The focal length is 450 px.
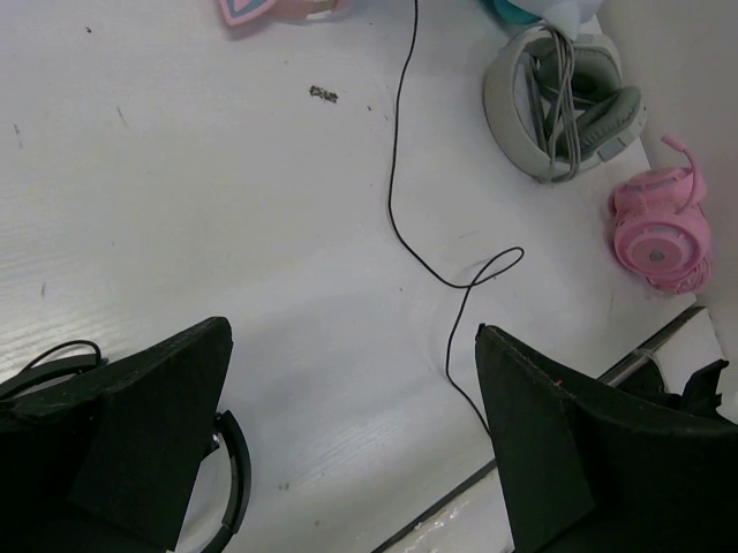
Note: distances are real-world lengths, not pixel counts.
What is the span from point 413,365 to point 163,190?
255 millimetres

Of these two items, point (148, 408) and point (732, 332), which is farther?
point (732, 332)

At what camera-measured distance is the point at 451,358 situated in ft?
1.442

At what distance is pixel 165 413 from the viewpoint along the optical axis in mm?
104

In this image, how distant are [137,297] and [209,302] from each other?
0.157 feet

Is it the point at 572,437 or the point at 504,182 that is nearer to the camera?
the point at 572,437

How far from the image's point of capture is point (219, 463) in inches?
12.16

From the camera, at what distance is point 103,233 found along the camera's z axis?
1.003 feet

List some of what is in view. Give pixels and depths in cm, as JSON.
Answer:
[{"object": "grey headset", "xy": [565, 104], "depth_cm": 52.2}]

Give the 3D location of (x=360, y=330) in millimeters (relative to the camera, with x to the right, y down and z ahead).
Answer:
(-8, 43, 394)

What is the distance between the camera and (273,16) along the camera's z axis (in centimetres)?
40.7

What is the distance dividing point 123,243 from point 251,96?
0.164 meters

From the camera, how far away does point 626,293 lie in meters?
0.616

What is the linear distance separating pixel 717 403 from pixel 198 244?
0.489 meters

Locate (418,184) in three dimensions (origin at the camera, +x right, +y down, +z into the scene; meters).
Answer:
(0.049, -0.097, 0.458)

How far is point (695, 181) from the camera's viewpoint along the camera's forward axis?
0.530 meters

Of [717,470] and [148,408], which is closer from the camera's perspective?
[717,470]

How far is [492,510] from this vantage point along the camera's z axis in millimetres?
425
